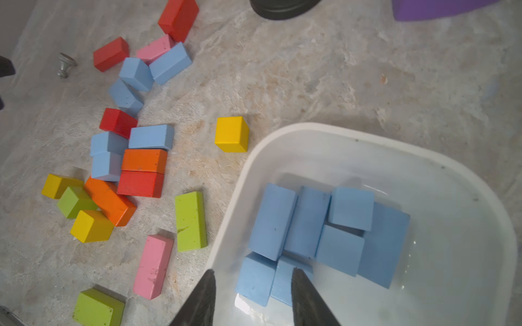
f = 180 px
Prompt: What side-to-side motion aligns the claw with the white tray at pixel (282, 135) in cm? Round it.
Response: right: 2 cm

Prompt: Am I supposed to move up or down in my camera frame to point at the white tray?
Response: up

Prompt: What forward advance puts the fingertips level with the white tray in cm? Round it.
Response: 8 cm

